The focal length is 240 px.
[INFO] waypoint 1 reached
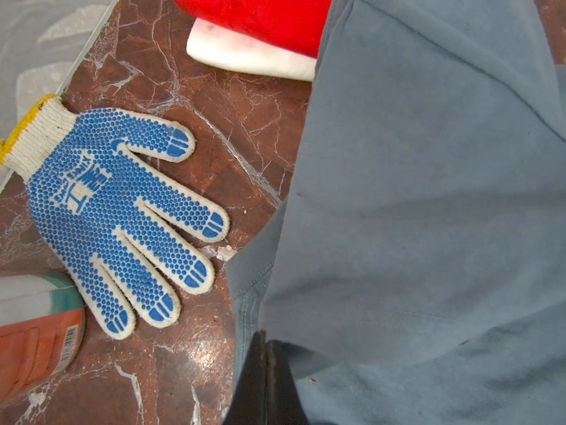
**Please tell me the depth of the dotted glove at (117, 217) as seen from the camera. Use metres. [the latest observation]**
0.186 m.

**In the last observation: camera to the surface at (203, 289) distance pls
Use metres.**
0.176 m.

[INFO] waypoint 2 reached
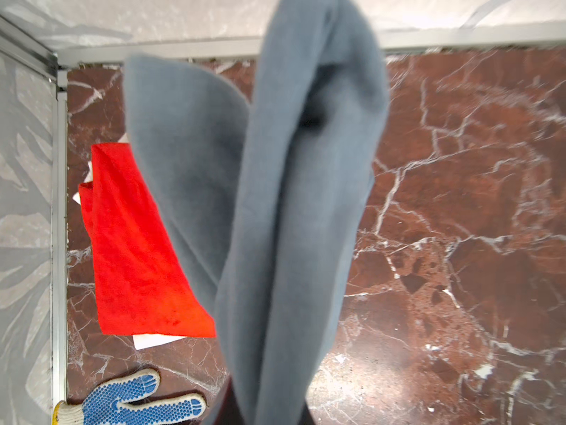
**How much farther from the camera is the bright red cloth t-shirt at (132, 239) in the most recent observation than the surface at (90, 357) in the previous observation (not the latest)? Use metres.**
0.083 m.

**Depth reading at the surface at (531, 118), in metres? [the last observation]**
0.313 m.

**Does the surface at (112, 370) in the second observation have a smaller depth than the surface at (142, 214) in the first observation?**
No.

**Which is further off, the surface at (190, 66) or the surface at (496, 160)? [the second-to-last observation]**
The surface at (190, 66).

